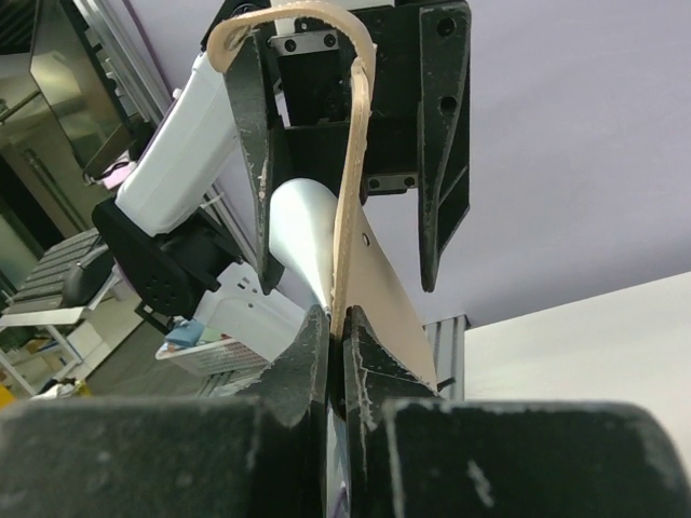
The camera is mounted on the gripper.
Input: Need the closer of the spot at pixel (499, 107) and the spot at pixel (207, 358) to the camera.
Output: Of the spot at pixel (499, 107) and the spot at pixel (207, 358), the one in front from the camera's view is the spot at pixel (499, 107).
Input: Check whether the spot at pixel (601, 327) lies at a greater depth than the spot at pixel (314, 340). (yes/no)
Output: yes
Input: Given the spot at pixel (306, 336) and the spot at pixel (14, 158), return the one farther from the camera.
Output: Out of the spot at pixel (306, 336) and the spot at pixel (14, 158), the one further from the camera is the spot at pixel (14, 158).
Input: What's the range from the camera to the spot at pixel (42, 240), in cm?
Output: From the viewpoint of this photo, the spot at pixel (42, 240) is 457.4 cm away.
Input: Distance from the spot at pixel (207, 358) to the spot at pixel (42, 240), in cm?
Output: The 3D distance between the spot at pixel (42, 240) and the spot at pixel (207, 358) comes to 452.4 cm.
